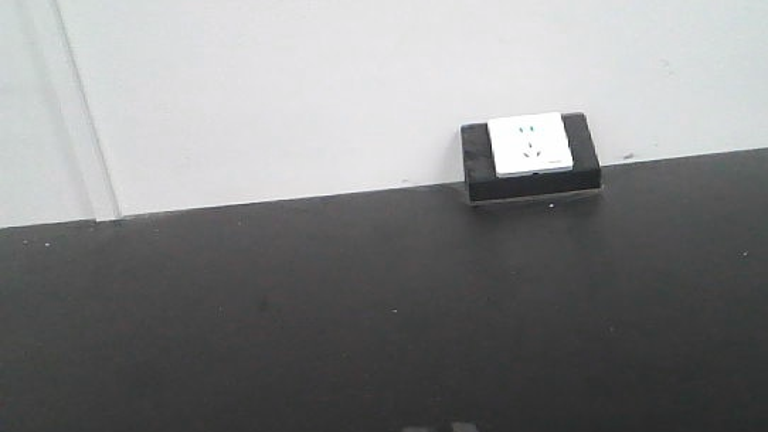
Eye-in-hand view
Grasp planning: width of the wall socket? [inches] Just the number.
3.5

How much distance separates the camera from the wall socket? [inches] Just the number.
31.5

